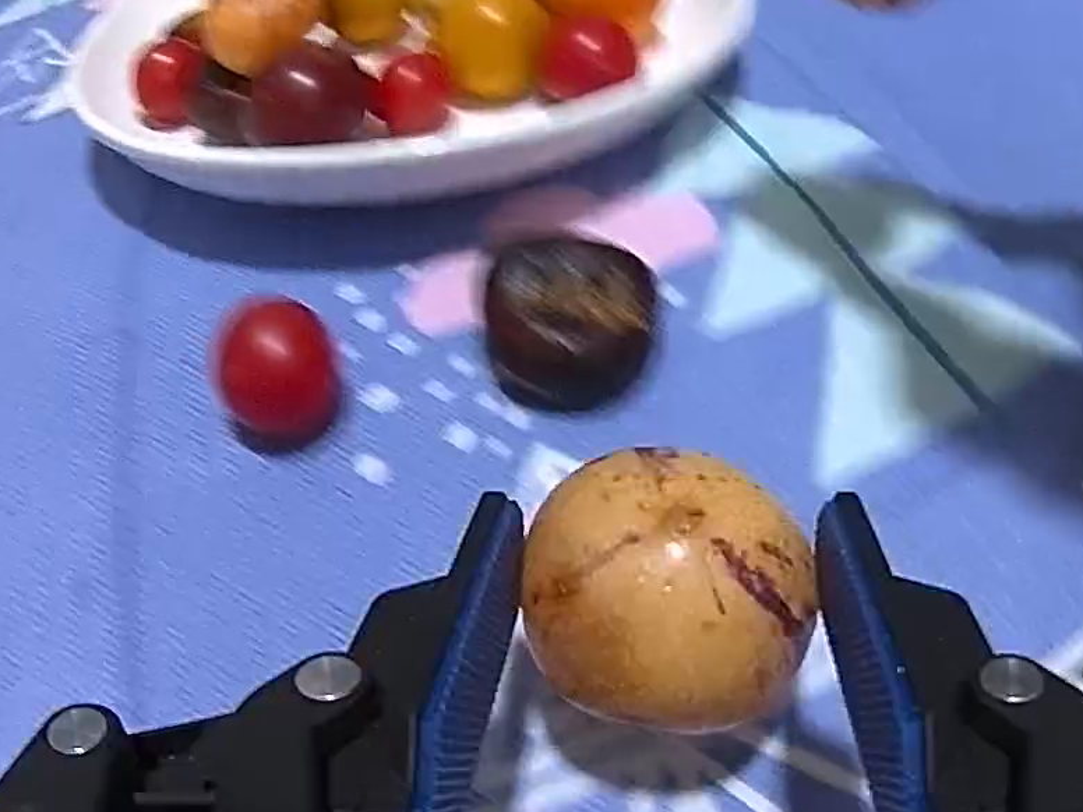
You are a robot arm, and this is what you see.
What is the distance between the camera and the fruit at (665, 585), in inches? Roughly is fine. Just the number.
4

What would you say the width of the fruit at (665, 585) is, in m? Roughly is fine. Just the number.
0.04

